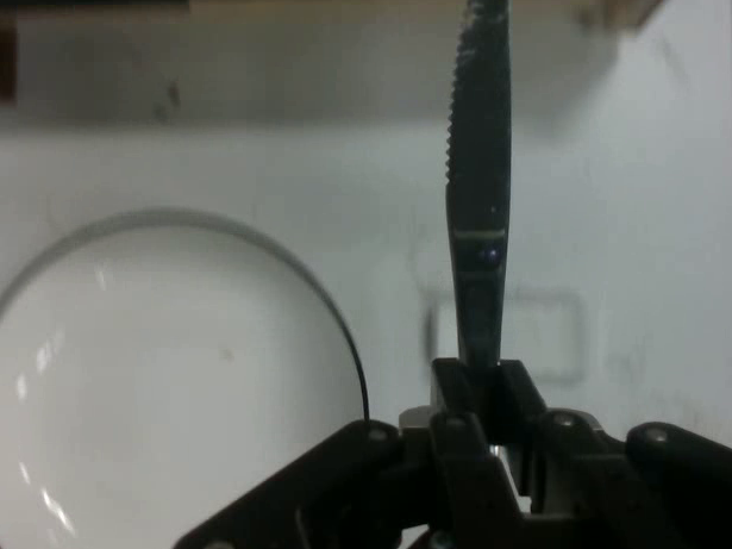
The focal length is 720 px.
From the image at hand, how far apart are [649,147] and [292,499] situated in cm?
28.7

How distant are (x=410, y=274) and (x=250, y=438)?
106 mm

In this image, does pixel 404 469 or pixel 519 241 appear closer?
pixel 404 469

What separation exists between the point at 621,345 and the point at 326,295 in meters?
0.137

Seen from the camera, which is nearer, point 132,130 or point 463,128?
point 463,128

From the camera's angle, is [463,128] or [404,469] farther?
[463,128]

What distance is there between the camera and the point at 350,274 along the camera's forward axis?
13.34 inches

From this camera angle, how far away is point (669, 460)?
4.99 inches

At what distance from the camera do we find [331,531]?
0.118m

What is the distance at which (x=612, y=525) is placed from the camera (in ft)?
0.320

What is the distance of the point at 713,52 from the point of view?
0.345 m

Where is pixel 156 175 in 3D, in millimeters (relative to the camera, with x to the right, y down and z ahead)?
(-101, -48, 346)

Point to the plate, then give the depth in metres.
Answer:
(157, 390), 0.333 metres

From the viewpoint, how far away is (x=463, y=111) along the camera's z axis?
16.1 centimetres

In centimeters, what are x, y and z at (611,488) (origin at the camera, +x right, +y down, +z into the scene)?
(3.6, 3.1, 10.7)

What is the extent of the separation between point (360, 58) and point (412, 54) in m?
0.025

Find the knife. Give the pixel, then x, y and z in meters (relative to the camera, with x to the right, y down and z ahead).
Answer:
(477,224), at (0.026, -0.012, 0.166)

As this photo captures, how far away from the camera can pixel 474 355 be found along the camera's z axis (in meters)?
0.174

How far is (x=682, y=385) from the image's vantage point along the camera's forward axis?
0.330 metres
